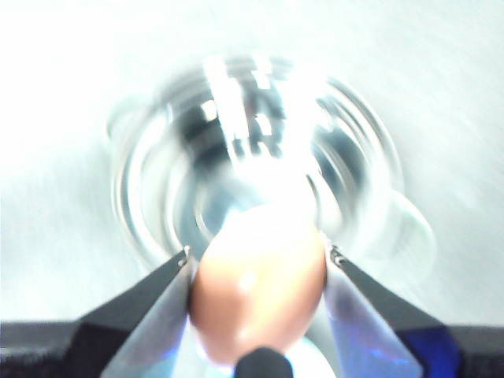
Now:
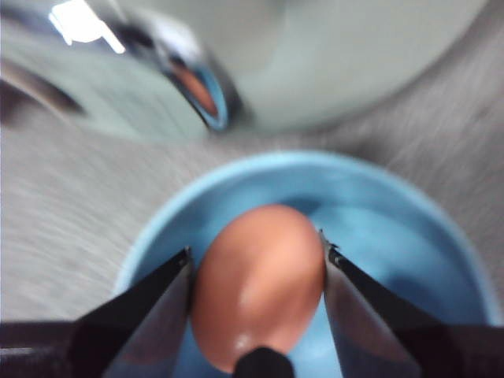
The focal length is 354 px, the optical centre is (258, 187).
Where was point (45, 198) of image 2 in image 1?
hidden
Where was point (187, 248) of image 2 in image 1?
on the gripper
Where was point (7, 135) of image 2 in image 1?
hidden
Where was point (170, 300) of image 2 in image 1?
on the gripper
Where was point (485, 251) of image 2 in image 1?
out of view
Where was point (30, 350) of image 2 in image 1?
on the gripper
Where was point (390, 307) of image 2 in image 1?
on the gripper
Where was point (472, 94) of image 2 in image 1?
hidden
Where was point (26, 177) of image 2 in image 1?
hidden
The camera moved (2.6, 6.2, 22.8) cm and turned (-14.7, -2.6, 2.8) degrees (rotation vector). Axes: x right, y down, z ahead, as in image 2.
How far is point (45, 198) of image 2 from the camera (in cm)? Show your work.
Match in image 1: hidden, so can't triangulate
Depth ≈ 18.1 cm
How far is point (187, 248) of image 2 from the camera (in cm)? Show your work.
Match in image 1: it moves with the camera, so can't triangulate
Depth ≈ 12.8 cm
